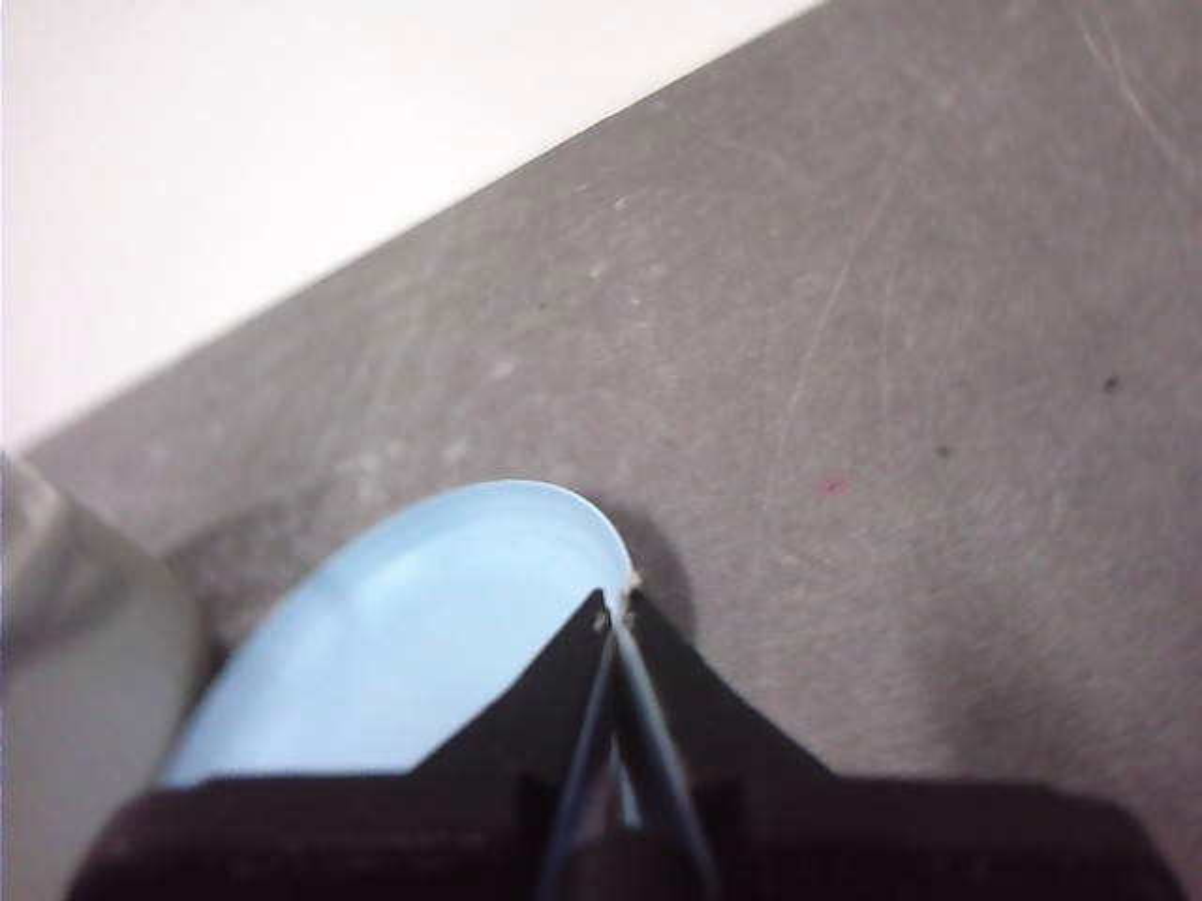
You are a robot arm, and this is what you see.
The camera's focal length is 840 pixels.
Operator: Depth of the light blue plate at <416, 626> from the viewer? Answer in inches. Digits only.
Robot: 13.5
